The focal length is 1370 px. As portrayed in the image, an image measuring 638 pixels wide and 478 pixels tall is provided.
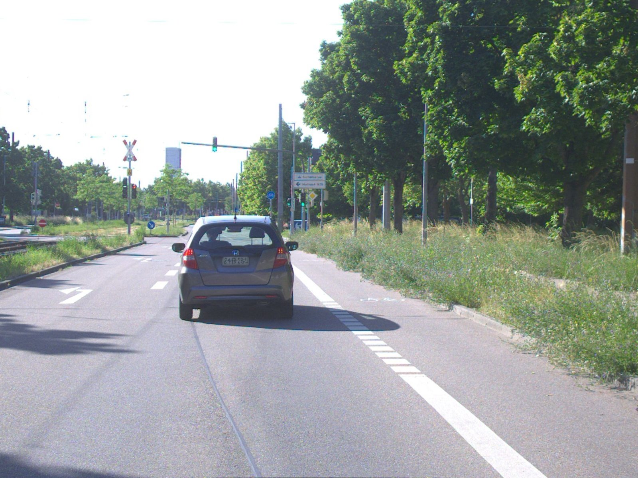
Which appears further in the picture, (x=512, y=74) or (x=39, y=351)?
(x=512, y=74)

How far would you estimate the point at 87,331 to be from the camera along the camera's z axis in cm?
1763

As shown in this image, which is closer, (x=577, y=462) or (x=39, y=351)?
(x=577, y=462)

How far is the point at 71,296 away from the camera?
24.7m

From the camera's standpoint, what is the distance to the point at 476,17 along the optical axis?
34611 millimetres

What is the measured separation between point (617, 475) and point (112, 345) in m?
8.78

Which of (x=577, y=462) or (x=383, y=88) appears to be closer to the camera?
(x=577, y=462)

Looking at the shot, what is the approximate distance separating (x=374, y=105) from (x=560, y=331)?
44.1m

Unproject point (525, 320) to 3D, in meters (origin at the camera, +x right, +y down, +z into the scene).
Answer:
(2.41, 0.94, 15.95)

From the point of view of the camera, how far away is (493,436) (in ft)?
31.3

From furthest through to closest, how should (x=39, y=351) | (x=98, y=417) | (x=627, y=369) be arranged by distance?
(x=39, y=351)
(x=627, y=369)
(x=98, y=417)

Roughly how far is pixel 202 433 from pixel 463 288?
11.8 m

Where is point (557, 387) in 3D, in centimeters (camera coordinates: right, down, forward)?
(213, 132, 1225)

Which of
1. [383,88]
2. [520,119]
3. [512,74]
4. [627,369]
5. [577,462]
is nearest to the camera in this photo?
[577,462]

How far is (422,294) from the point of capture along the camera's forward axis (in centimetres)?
2425

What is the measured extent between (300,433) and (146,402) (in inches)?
77.7

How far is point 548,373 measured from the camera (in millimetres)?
13233

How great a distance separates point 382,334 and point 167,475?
950 cm

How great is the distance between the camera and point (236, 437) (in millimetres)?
9453

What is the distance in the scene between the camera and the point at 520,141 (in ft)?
121

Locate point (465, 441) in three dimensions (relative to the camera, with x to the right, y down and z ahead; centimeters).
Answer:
(99, 137, 926)

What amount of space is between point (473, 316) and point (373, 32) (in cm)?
3723

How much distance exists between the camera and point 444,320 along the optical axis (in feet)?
63.7
